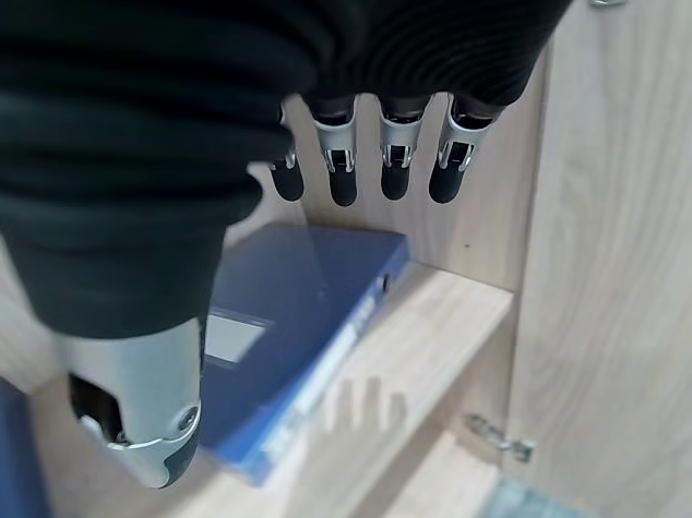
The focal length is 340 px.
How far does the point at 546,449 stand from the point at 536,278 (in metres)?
0.293

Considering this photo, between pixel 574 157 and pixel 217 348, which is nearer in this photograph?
pixel 574 157

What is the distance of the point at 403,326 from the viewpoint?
377 millimetres

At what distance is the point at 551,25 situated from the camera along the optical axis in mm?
77

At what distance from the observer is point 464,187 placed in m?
0.358

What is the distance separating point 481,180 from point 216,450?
33.8cm

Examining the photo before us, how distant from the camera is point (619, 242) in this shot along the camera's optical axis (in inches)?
11.90

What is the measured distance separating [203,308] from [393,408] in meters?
0.278

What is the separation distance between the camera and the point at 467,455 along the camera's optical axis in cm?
59.9

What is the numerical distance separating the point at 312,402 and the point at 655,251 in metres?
0.314

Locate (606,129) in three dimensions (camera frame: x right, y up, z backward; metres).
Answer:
(0.193, 0.096, -0.267)

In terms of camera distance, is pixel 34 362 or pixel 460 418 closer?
pixel 34 362

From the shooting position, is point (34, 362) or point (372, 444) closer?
point (372, 444)

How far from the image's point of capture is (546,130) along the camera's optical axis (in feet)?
0.951

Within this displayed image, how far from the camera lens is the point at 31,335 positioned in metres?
0.339

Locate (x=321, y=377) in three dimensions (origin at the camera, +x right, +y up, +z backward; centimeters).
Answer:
(-2.3, -11.0, -30.9)

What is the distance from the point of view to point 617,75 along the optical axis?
0.810 ft

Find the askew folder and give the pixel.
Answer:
(291, 326)
